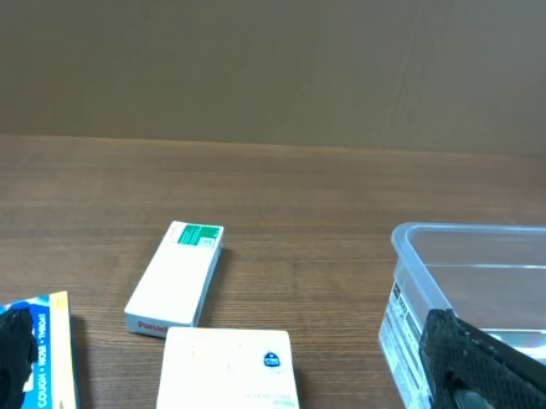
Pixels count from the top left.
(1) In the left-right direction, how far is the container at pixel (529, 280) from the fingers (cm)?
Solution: Looks like 22.4 cm to the right.
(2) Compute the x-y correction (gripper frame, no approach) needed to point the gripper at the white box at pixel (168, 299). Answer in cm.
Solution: Go 4.6 cm to the left and 13.5 cm down.
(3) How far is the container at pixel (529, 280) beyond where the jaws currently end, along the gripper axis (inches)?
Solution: About 6.5 in along the axis.
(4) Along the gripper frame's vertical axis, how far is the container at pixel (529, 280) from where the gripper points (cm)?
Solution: In the gripper's frame, the vertical correction needed to align with the container at pixel (529, 280) is 12.1 cm down.
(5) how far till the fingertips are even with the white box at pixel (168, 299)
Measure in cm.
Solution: 16.2 cm or so.
